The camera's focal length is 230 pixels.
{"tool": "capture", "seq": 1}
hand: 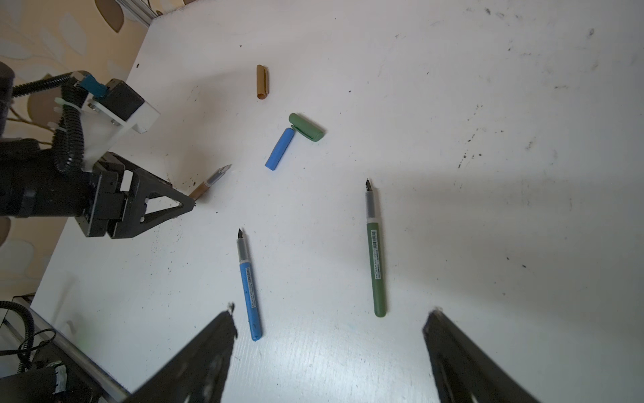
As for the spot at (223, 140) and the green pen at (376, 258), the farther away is the spot at (223, 140).
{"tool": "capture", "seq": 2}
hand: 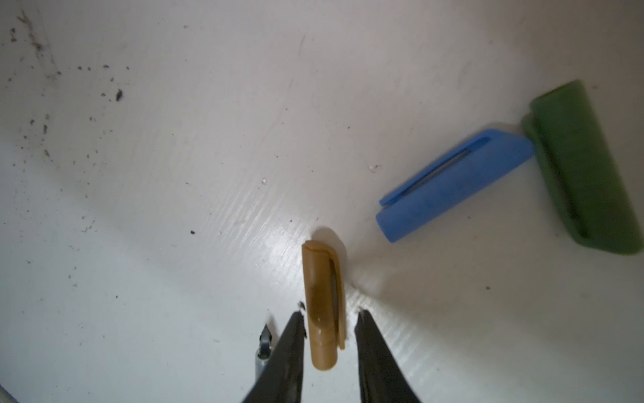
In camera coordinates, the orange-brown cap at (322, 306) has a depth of 4.1 in.
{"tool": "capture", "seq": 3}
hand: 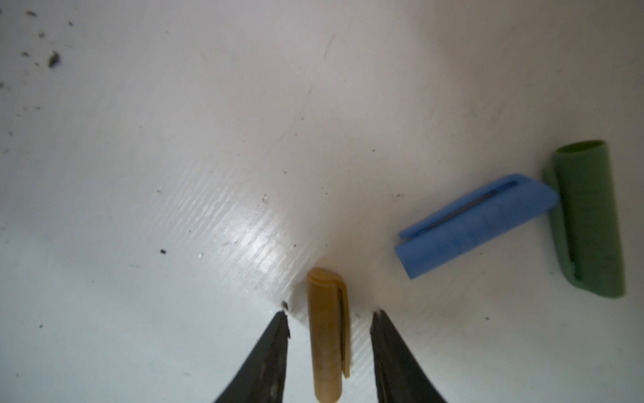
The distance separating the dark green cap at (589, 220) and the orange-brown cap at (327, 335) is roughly 4.2 in.
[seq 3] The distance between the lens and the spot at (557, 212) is 3.4 in.
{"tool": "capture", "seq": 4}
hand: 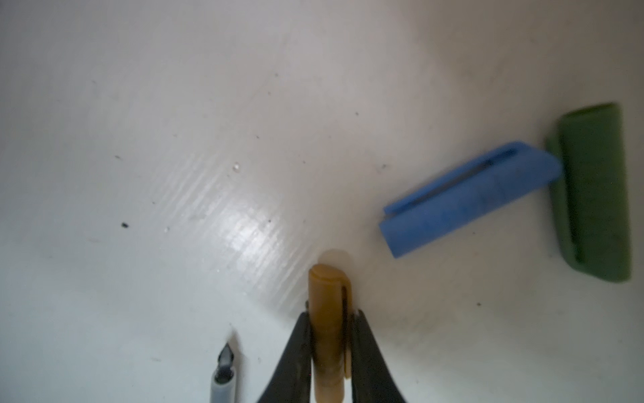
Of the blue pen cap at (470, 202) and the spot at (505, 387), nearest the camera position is the blue pen cap at (470, 202).
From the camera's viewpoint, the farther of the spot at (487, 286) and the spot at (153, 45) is the spot at (487, 286).
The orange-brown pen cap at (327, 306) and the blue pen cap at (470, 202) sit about 2.4 in from each other.
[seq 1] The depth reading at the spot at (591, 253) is 6.5 in.
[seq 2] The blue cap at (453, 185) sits 3.3 in from the camera.
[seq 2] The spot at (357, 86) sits 3.7 in from the camera.
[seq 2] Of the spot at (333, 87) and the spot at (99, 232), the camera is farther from the spot at (99, 232).
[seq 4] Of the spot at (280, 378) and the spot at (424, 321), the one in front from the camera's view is the spot at (280, 378).
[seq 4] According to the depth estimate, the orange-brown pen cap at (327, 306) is 3.3 in from the camera.
